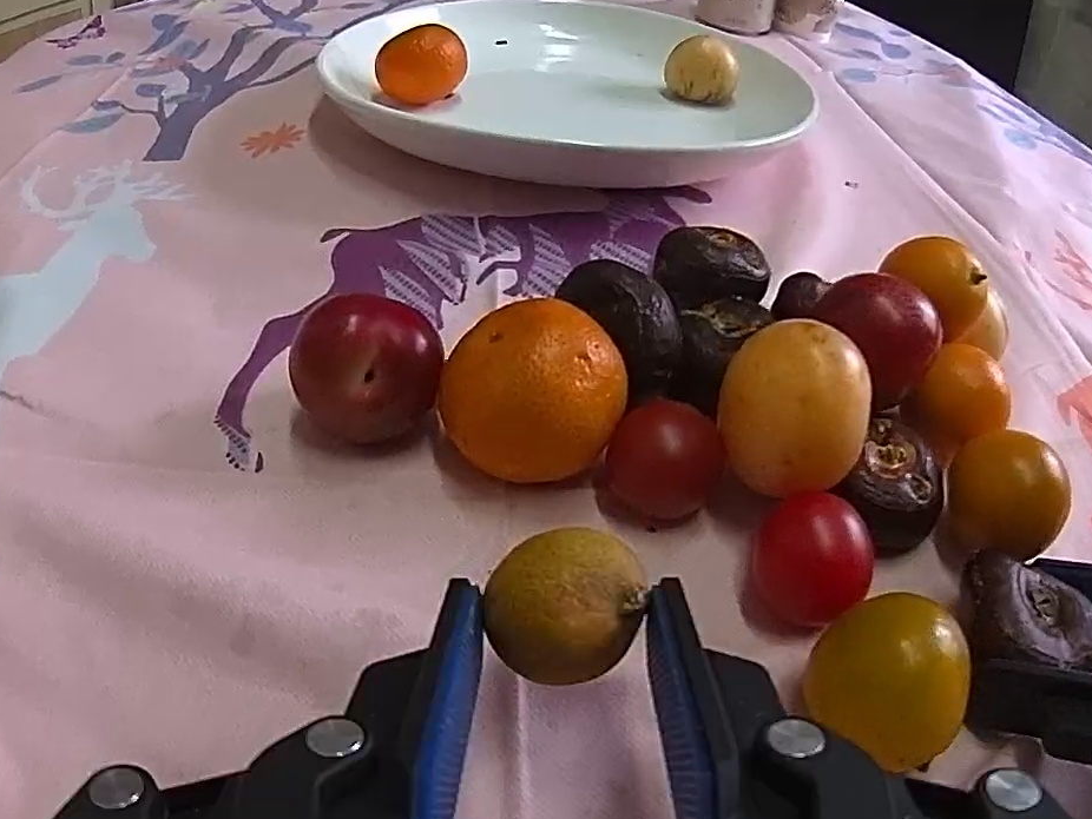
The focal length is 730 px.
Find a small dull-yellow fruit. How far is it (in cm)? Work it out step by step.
Location: (561, 602)
Endpoints: (507, 663), (625, 544)
Size in pixels = sqrt((625 - 507)^2 + (663 - 544)^2) = 168 px
Real size: about 2.9 cm
Distance from the camera = focal length * real size / size in pixels = 730 * 2.9 / 168 = 12.6 cm
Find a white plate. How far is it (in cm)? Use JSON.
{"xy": [561, 97], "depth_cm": 36.1}
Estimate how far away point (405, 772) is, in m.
0.075
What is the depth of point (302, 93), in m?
0.357
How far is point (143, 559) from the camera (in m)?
0.154
